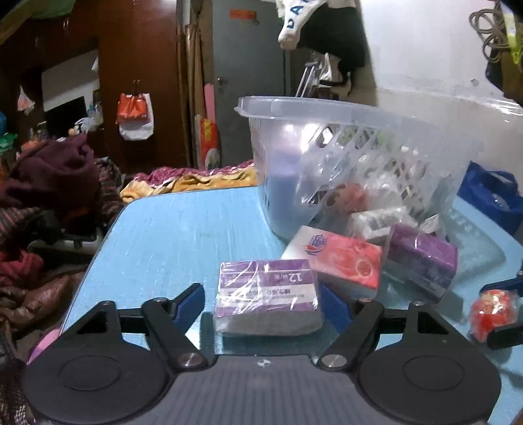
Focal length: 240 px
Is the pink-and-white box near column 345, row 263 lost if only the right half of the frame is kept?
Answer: no
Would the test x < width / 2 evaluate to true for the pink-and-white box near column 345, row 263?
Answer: no
